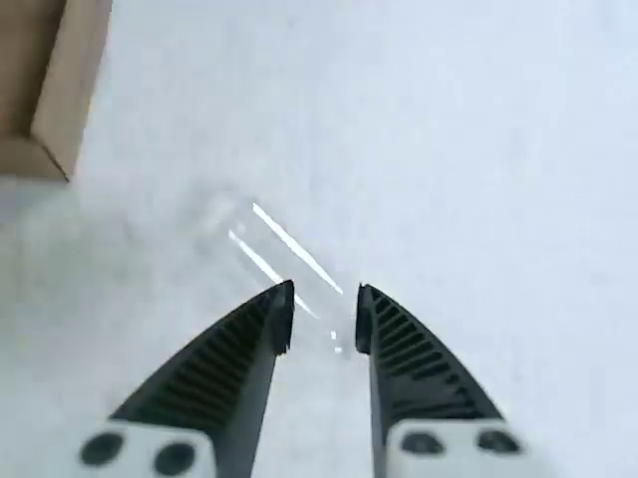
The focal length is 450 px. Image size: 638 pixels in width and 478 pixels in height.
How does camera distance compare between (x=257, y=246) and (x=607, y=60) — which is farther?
(x=607, y=60)

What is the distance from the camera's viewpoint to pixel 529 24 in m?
0.367

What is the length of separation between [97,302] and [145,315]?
22 mm

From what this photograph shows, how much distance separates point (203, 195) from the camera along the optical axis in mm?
245

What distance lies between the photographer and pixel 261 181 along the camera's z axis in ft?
0.845

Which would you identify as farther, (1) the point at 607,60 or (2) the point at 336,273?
(1) the point at 607,60

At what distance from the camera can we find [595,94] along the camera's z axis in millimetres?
367

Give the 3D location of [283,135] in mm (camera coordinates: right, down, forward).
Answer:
(-27, -62, 270)

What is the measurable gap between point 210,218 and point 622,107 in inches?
13.67

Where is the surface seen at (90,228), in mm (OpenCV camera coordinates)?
(-118, -5, 224)

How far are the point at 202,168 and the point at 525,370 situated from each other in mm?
228

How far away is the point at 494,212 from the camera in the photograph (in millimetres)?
302

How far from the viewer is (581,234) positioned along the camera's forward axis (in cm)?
32.0

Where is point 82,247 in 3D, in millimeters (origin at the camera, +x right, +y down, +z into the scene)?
(-120, 4, 220)

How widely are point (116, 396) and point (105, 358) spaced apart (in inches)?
0.73

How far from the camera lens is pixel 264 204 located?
0.834 feet

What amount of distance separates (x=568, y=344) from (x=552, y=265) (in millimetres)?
52

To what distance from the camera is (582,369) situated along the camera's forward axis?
294mm

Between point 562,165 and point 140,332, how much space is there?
30.4 cm

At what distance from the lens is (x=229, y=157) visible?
25.6 centimetres
